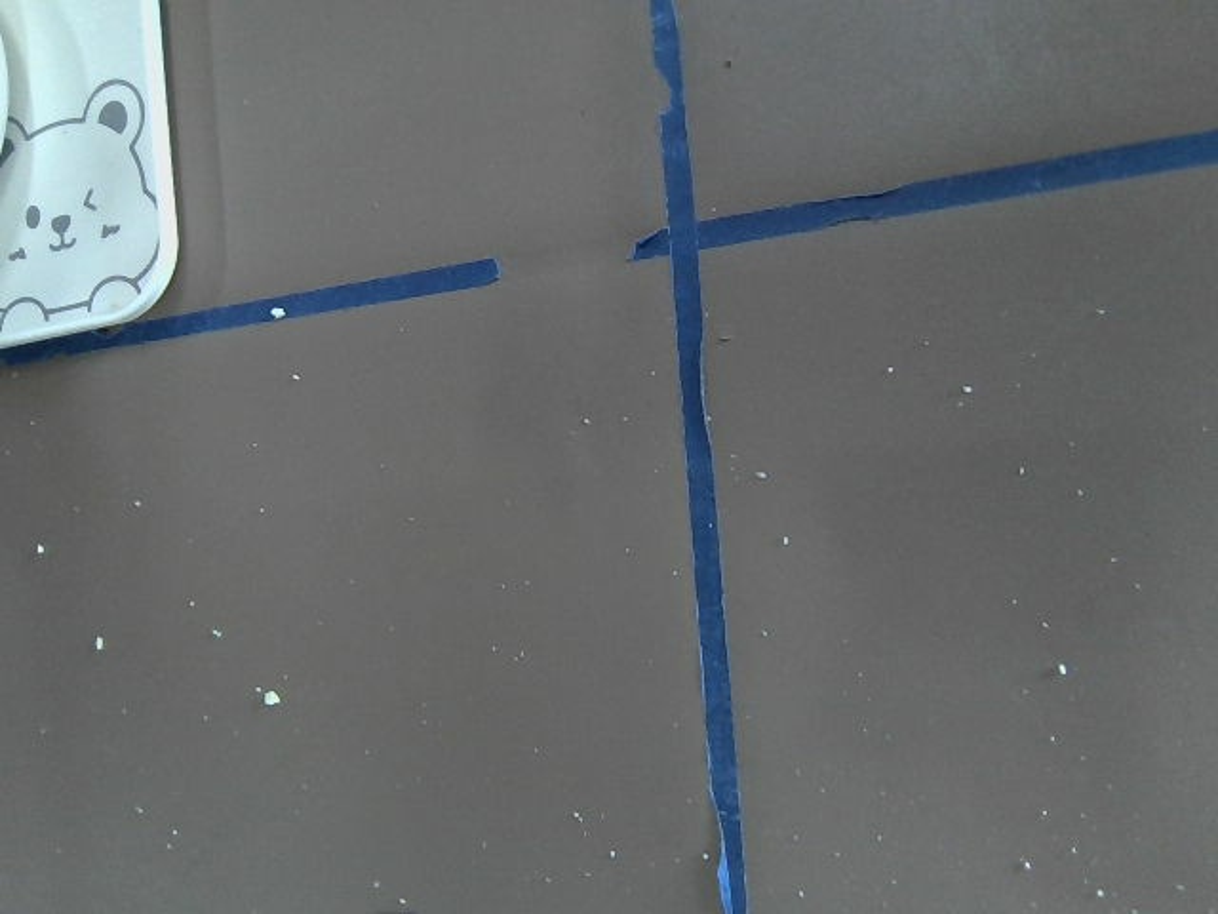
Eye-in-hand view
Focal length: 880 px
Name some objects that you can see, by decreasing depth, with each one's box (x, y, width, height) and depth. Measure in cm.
white bear tray: [0, 0, 177, 348], 39.8 cm
blue tape: [0, 259, 499, 107], 33.8 cm
blue tape: [651, 0, 97, 914], 31.2 cm
blue tape: [634, 131, 584, 130], 26.8 cm

